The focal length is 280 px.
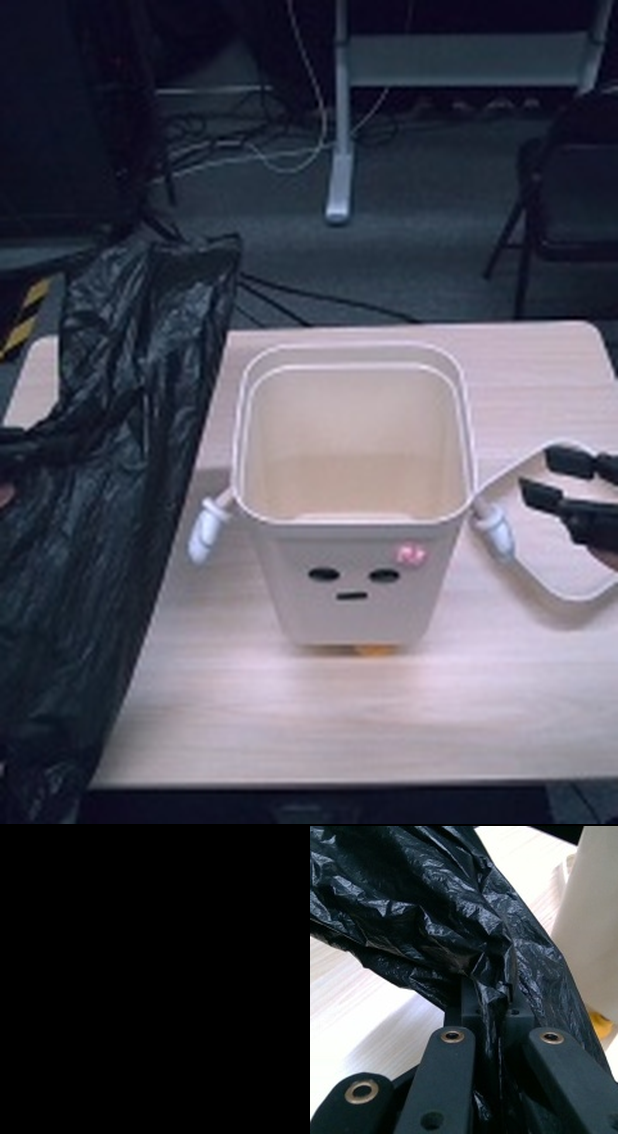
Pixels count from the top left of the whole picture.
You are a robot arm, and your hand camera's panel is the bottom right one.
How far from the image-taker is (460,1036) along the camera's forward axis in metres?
0.075

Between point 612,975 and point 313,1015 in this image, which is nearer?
point 612,975

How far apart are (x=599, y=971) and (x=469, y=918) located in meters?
0.212

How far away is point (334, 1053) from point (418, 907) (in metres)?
0.302

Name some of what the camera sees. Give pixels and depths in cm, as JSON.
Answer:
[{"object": "bag", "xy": [415, 923], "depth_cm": 10.5}]

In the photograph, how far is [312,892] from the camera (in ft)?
0.341

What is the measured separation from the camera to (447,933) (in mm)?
99

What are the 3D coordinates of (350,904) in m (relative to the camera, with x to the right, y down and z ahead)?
(-0.041, -0.027, 0.101)

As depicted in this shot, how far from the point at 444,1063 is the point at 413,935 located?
6.0 centimetres

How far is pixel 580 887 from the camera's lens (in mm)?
226

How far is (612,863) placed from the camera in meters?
0.193

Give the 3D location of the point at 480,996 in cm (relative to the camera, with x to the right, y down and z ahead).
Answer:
(0.5, 0.5, 9.1)

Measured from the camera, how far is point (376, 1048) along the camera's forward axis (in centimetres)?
34.5

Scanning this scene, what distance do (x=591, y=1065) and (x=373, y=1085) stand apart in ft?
0.161

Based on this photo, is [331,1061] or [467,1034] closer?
[467,1034]

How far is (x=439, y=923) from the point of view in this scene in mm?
101

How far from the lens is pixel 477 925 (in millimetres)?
94

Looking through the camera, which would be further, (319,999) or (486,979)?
(319,999)
